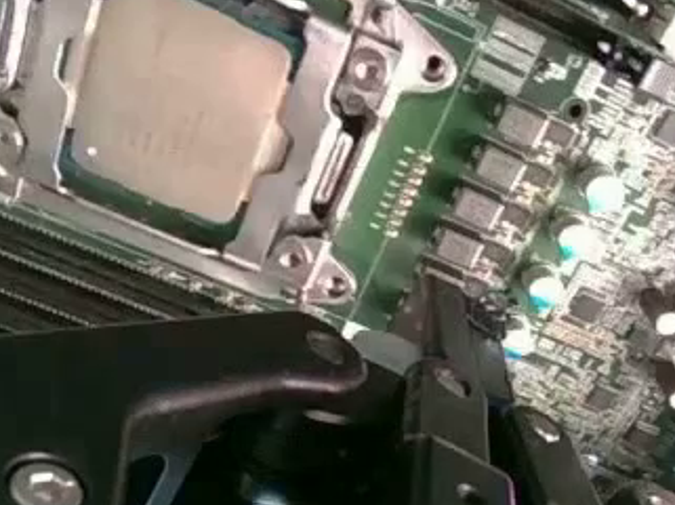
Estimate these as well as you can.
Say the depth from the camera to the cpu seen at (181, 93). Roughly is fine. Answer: It's 18 cm away.
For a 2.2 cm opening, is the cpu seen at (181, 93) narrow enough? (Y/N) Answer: N
